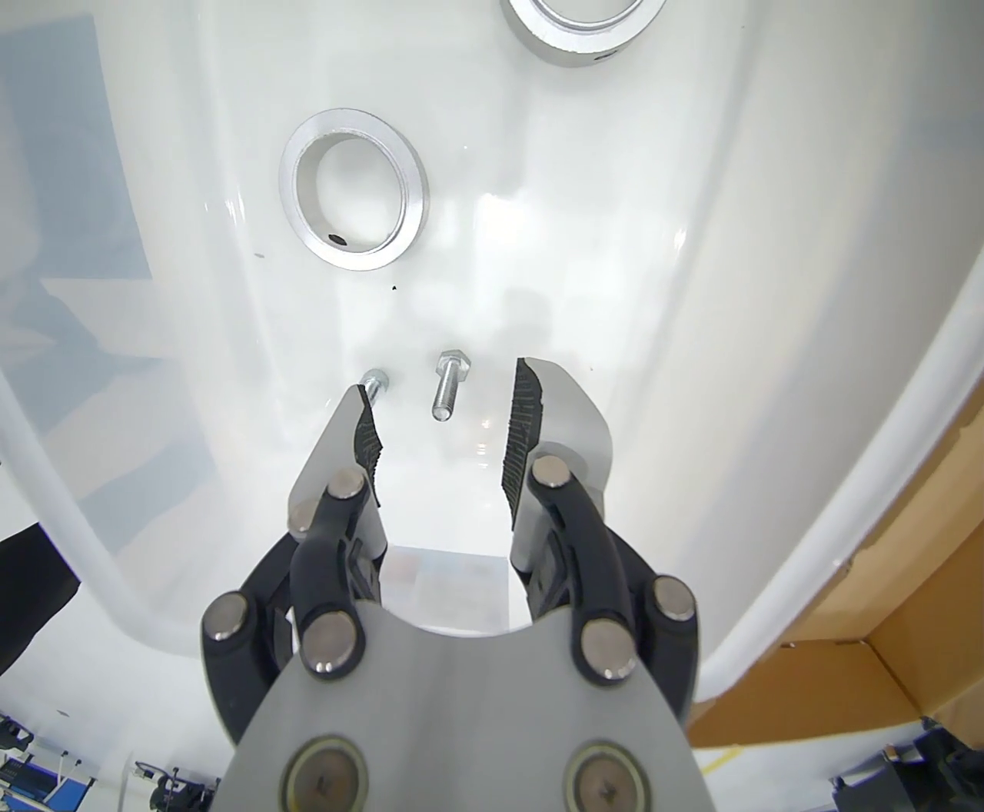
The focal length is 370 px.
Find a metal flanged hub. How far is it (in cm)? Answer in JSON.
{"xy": [329, 128], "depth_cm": 11.5}
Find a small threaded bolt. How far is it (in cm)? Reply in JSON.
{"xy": [452, 364], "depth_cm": 15.9}
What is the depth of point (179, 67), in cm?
11.6
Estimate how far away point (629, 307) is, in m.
0.148
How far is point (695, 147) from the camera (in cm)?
11.8
